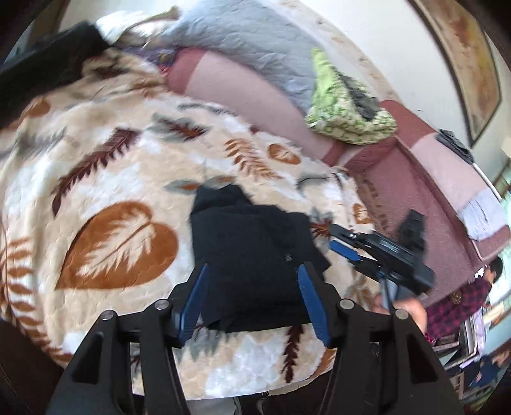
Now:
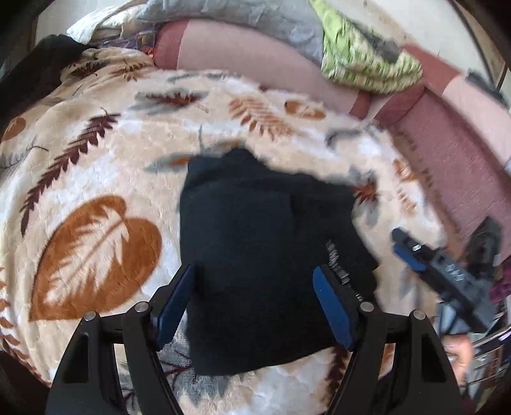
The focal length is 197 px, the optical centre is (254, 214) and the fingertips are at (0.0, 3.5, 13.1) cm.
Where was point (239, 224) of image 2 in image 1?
[237, 238]
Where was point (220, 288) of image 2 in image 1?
[222, 282]
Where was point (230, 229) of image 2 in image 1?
[230, 239]
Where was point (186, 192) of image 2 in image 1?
[196, 211]
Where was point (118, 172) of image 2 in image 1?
[144, 184]
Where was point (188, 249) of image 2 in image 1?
[199, 251]
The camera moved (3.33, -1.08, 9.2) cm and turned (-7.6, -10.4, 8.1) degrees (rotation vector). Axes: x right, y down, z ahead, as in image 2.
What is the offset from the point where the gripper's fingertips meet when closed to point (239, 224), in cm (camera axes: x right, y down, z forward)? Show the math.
In image 1: (237, 238)
Lens distortion: small
With the camera's turn undone = (237, 238) rotated by (7.6, 10.4, -8.1) degrees = (274, 211)
Parallax in x = 274 − 239 = 35 px
Pixels from centre = 274 − 254 = 20 px
Depth = (focal length × move right − pixels from centre × move ahead) ÷ parallax = (197 × 3.33 − 20 × 9.2) ÷ 35 = (656.01 − 184) ÷ 35 = 472.01 ÷ 35 = 13.5 cm
Right of the camera = (x − centre x) × depth ÷ focal length = (239 − 254) × 13.5 ÷ 197 = -1.0 cm
Down from the camera = (y − centre y) × depth ÷ focal length = (224 − 214) × 13.5 ÷ 197 = 0.7 cm
From the fingertips = (right, down, depth) − fingertips = (-1.0, 0.7, 13.5) − (0.0, 3.5, 13.1) = (-1.0, -2.8, 0.4) cm
If I closed now, would that point be between the fingertips? no
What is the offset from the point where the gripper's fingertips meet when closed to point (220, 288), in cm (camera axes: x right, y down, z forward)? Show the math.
In image 1: (222, 282)
Lens distortion: small
With the camera's turn undone = (222, 282) rotated by (7.6, 10.4, -8.1) degrees = (266, 255)
Parallax in x = 266 − 220 = 46 px
Pixels from centre = 266 − 254 = 12 px
Depth = (focal length × move right − pixels from centre × move ahead) ÷ parallax = (197 × 3.33 − 12 × 9.2) ÷ 46 = (656.01 − 110.4) ÷ 46 = 545.61 ÷ 46 = 11.9 cm
Right of the camera ≈ -2.2 cm
Down from the camera ≈ 4.8 cm
From the fingertips = (right, down, depth) − fingertips = (-2.2, 4.8, 11.9) − (0.0, 3.5, 13.1) = (-2.2, 1.3, -1.2) cm
If I closed now, would that point be between the fingertips? maybe
